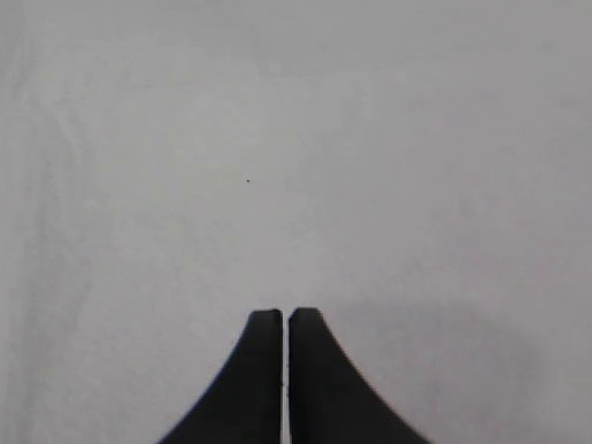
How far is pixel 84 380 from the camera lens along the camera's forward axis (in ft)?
0.678

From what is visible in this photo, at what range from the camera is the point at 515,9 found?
1.249ft

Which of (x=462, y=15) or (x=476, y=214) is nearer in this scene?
(x=476, y=214)

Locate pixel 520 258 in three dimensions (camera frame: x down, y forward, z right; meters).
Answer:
(0.016, 0.256, 0.099)

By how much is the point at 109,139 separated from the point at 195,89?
57 mm

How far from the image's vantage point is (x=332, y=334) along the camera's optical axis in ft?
0.738

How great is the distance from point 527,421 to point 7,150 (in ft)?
0.829

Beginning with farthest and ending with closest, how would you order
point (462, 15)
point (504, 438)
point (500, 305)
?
point (462, 15) → point (500, 305) → point (504, 438)

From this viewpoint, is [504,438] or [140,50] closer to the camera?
[504,438]

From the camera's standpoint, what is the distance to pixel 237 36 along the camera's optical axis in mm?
341

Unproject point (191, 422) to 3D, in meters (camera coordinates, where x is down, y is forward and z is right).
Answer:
(0.029, 0.084, -0.015)

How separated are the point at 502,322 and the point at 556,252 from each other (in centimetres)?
4.9

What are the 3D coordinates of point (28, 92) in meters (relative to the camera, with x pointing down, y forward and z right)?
(-0.068, 0.296, -0.141)

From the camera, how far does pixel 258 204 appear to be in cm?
26.3

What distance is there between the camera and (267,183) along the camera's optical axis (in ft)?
0.889

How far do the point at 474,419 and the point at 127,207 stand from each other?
166 mm

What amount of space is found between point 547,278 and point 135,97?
22.1cm

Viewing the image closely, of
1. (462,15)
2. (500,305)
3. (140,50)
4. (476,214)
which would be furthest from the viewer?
(462,15)

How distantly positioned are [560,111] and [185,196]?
8.42 inches

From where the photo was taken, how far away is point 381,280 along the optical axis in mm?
243

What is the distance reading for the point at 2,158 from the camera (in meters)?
0.267

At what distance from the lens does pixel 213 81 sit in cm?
31.4
